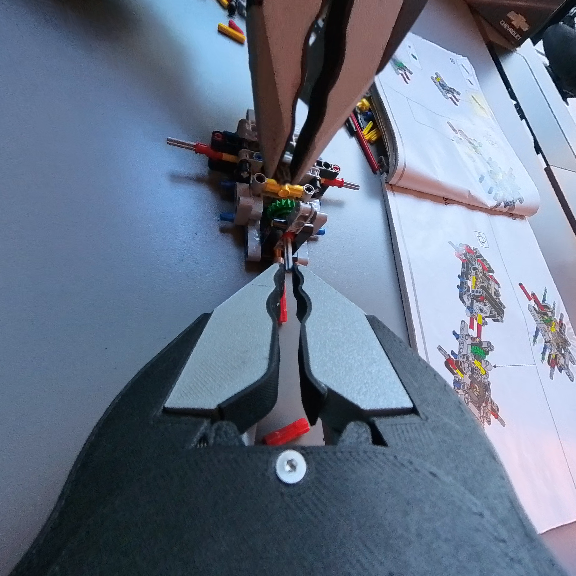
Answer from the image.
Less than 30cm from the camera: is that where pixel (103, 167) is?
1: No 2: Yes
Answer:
2: Yes
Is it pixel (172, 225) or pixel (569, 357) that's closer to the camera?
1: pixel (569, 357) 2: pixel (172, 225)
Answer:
2: pixel (172, 225)
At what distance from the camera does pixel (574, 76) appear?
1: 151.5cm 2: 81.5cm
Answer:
1: 151.5cm
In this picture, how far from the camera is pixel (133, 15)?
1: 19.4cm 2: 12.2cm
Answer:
1: 19.4cm
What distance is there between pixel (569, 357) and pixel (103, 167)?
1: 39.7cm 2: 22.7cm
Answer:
1: 39.7cm
